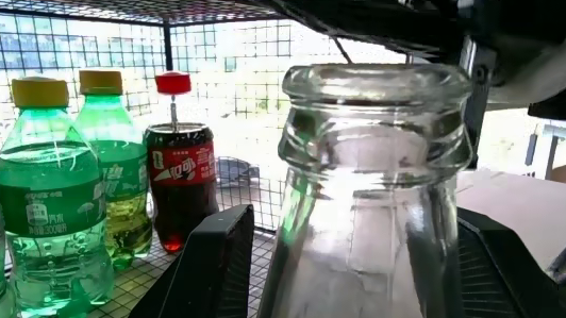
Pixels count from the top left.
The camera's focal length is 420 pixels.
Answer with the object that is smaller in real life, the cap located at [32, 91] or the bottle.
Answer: The cap.
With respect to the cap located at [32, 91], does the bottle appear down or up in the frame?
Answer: Down.
